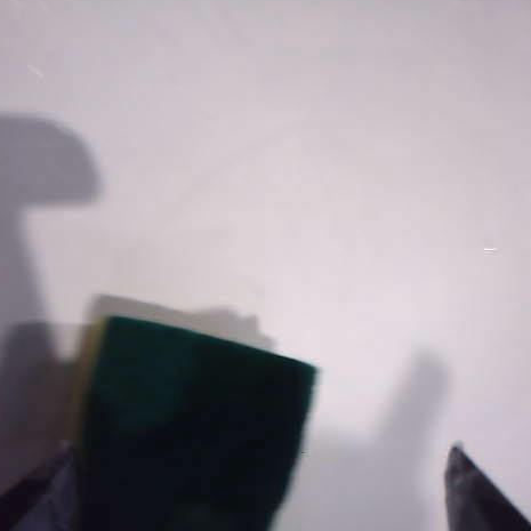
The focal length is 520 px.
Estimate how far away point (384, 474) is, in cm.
21.2
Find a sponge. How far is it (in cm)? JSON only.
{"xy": [193, 429], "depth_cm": 14.2}
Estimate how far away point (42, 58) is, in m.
0.168
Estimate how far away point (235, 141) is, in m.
0.208
